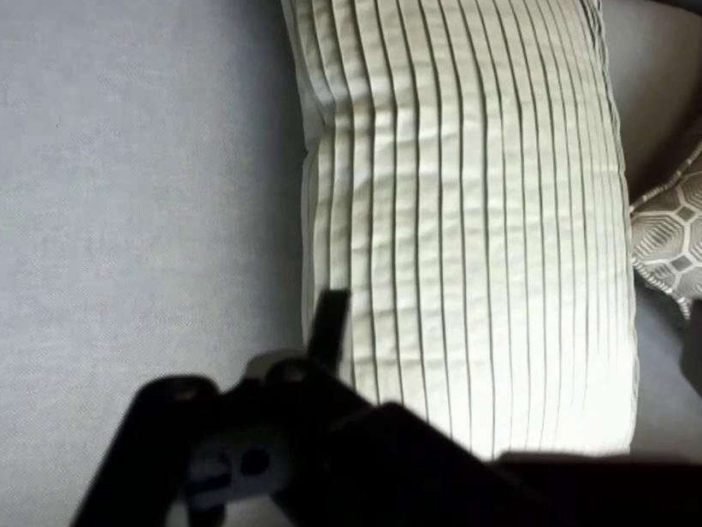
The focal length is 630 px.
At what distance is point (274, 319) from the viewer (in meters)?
0.439

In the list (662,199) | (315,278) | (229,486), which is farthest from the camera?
(662,199)

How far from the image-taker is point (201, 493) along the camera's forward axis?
110mm

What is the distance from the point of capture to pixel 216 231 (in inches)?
17.13

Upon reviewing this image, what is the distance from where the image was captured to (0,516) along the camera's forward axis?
35.9 centimetres

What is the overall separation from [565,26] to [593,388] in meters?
0.257

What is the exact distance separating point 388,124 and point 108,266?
19.7 cm

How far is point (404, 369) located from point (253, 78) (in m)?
0.250

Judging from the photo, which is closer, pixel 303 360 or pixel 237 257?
pixel 303 360

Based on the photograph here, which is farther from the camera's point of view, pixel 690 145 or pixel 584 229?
pixel 690 145

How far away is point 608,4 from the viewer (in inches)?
26.93

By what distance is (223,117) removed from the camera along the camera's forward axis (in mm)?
454

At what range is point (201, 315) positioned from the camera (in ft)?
1.378

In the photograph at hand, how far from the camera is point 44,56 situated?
41.5cm

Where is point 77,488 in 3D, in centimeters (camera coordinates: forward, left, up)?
(37.5, 15.8, -13.0)

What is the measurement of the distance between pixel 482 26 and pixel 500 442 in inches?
10.35

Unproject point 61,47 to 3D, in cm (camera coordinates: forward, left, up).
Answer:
(42.0, 18.8, 14.1)

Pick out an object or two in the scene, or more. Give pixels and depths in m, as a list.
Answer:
- white pillow (469, 208): 0.379 m
